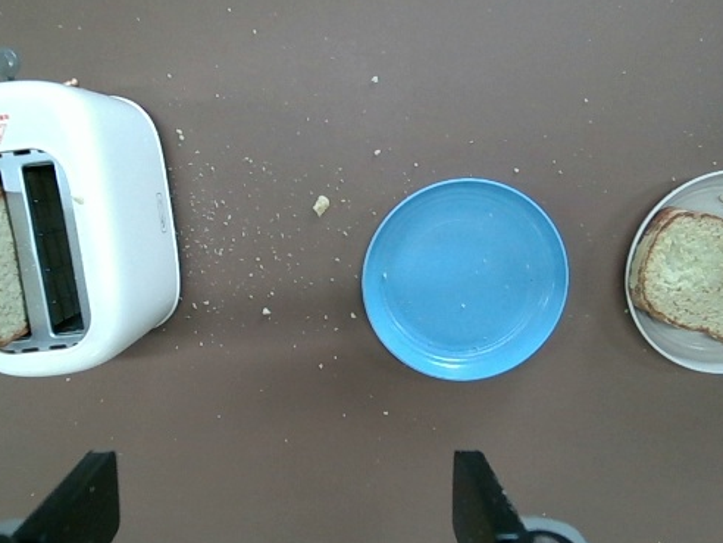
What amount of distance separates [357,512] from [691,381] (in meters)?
0.371

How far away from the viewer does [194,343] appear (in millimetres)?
583

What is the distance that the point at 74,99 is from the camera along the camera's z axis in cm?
39.4

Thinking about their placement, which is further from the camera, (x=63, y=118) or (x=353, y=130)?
(x=353, y=130)

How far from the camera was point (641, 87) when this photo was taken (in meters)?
0.552

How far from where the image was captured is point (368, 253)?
0.548 metres

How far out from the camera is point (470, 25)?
1.760 feet

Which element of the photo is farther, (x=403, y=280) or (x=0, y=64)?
(x=403, y=280)

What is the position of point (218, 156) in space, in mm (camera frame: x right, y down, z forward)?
(-142, -113, 550)

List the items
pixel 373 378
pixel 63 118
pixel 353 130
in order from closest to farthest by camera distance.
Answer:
pixel 63 118 → pixel 353 130 → pixel 373 378

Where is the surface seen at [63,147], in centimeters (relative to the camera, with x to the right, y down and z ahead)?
(-21.3, -8.8, 38.9)

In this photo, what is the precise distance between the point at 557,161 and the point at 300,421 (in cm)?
36.9

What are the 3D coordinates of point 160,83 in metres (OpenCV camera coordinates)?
(-0.196, -0.184, 0.536)

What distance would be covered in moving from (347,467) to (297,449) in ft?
0.184

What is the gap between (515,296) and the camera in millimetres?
575

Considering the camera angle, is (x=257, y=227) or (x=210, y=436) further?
(x=210, y=436)

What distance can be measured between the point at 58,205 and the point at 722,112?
601mm

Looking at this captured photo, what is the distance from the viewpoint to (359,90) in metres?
0.543

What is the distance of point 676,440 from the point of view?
2.018ft

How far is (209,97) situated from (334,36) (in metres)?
0.135

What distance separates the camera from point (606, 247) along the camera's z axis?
57.8 centimetres

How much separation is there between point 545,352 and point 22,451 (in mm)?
565

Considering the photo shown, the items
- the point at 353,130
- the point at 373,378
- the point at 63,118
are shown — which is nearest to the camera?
the point at 63,118
